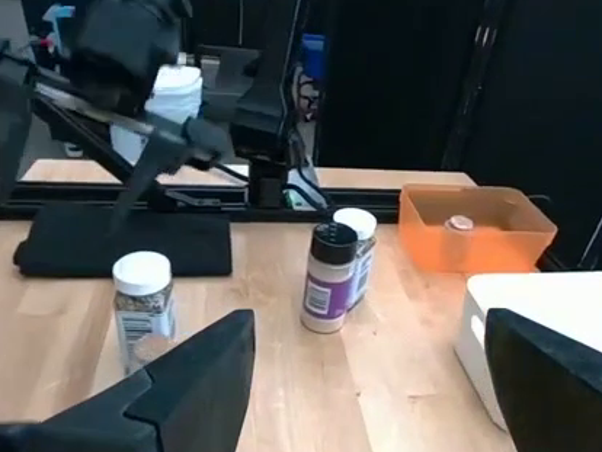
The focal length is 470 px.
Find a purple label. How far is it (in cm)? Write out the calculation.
Location: (324, 294)
Edges: (304, 295), (348, 299)
Size in pixels = √((348 - 304)² + (299 - 295)²) = 44 px
Actual size ≈ 4.6 cm
Distance from the camera = focal length · actual size / size in pixels = 470 · 4.6 / 44 = 49.1 cm
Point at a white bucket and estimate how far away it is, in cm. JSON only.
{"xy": [172, 103], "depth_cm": 202.8}
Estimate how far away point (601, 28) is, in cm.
117.3
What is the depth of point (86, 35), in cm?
28.6
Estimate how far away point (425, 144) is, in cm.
138.4
